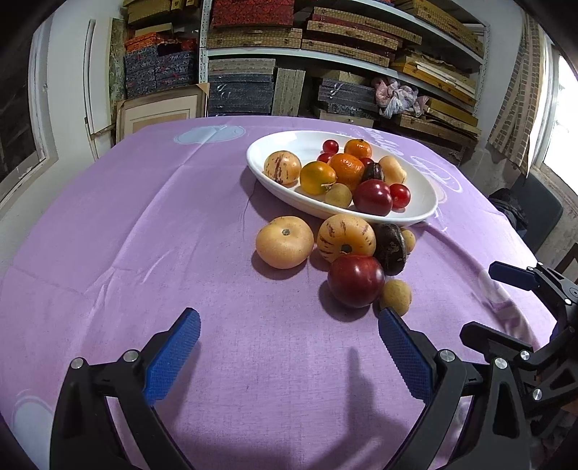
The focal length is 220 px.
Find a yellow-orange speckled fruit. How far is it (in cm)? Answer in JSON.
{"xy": [344, 234], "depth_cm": 16.1}
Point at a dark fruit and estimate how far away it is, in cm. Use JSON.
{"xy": [356, 278], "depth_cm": 13.6}
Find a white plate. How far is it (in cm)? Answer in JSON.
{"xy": [306, 144], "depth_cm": 35.0}
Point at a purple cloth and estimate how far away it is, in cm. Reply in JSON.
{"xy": [288, 379], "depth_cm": 11.8}
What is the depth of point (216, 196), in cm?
24.6
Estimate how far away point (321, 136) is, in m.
0.36
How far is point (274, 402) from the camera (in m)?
0.11
